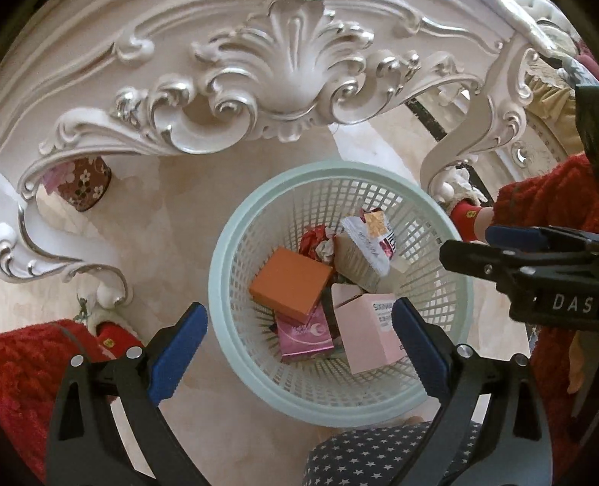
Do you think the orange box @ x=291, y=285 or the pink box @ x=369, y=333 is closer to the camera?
pink box

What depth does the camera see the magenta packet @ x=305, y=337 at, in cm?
23.4

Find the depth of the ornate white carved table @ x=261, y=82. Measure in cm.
13.2

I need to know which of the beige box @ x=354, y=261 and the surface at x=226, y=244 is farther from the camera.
beige box @ x=354, y=261

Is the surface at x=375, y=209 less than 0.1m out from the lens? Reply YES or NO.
NO

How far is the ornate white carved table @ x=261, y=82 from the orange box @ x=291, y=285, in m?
0.198

